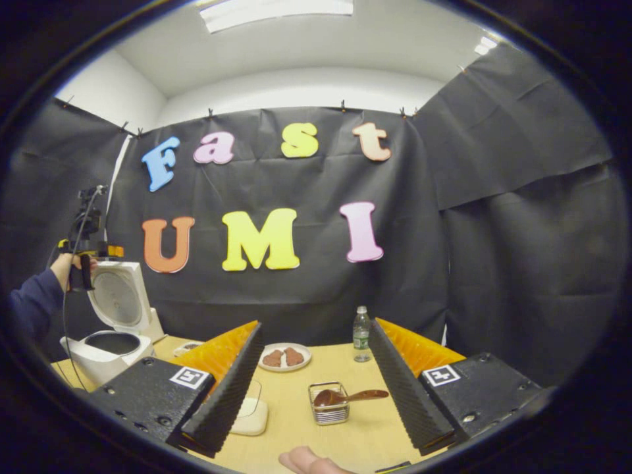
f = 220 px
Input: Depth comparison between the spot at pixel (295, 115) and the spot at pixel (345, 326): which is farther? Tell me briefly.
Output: The spot at pixel (295, 115), I'd say.
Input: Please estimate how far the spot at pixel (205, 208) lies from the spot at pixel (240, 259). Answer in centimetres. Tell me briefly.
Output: About 33.6 cm.
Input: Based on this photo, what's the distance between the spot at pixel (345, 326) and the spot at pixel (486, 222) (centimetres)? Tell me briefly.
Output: Just about 81.3 cm.
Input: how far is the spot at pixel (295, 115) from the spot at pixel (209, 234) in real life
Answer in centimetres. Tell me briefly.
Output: 87.5 cm or so.
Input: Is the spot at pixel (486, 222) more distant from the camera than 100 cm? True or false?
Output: False.
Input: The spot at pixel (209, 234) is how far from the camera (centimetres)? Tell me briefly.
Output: Depth: 90.3 cm.
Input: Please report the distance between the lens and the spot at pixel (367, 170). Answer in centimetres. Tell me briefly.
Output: 101.8 cm or so.
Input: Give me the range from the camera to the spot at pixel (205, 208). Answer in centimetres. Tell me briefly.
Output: Its depth is about 91.8 cm.
